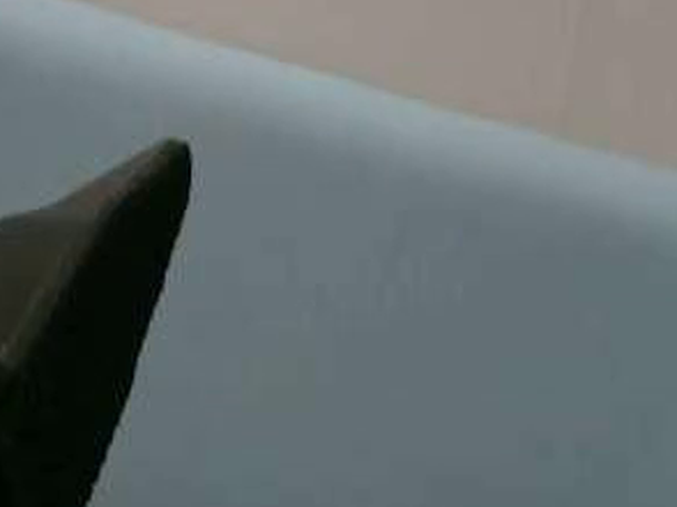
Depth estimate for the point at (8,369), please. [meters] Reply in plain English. The point at (8,369) lies at roughly 0.082 meters from the camera.
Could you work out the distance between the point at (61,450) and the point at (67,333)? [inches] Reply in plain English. The segment joining the point at (61,450) and the point at (67,333) has a length of 0.4 inches.
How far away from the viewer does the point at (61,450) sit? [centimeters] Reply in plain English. The point at (61,450) lies at roughly 9.1 centimeters from the camera.
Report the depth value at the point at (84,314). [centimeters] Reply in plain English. The estimated depth of the point at (84,314) from the camera is 9.5 centimeters.
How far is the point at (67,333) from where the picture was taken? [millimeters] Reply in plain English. The point at (67,333) lies at roughly 92 millimeters from the camera.
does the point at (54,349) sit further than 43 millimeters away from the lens yes
